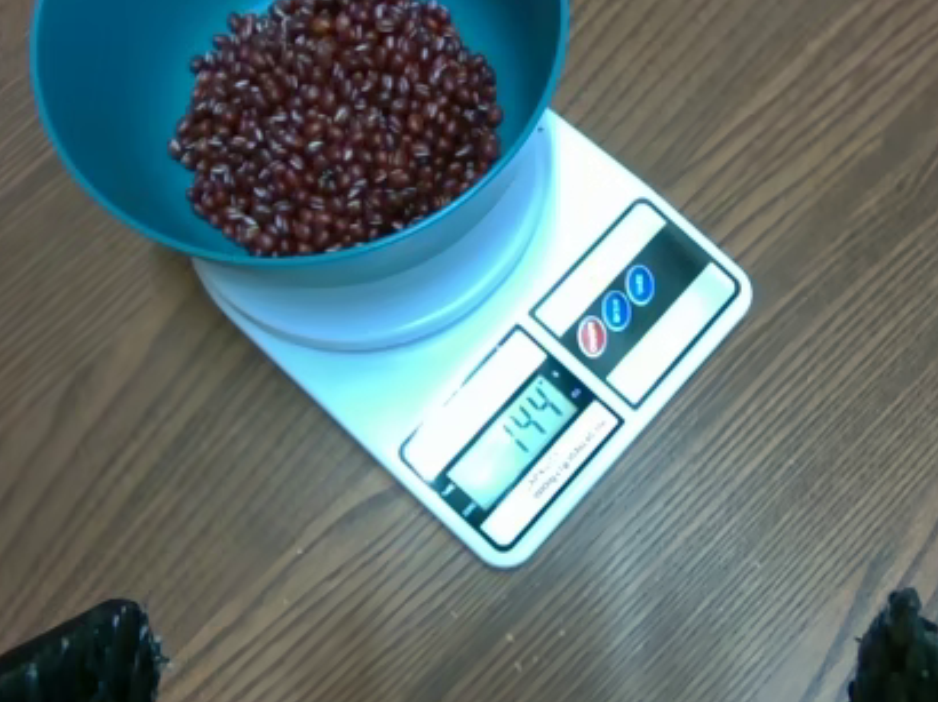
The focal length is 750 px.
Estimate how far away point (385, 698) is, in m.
0.274
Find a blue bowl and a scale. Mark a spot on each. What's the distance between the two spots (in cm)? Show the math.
Blue bowl: at (131, 21), depth ~ 26.0 cm
Scale: at (497, 364), depth ~ 28.2 cm
Offset in the image plane ~ 17.6 cm
Depth offset = 28.2 - 26.0 = 2.2 cm
Straight-line distance = sqrt(offset in the image plane**2 + depth offset**2) = sqrt(17.6**2 + 2.2**2) = 17.7 cm
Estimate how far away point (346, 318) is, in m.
0.270
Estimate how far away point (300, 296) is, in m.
0.268
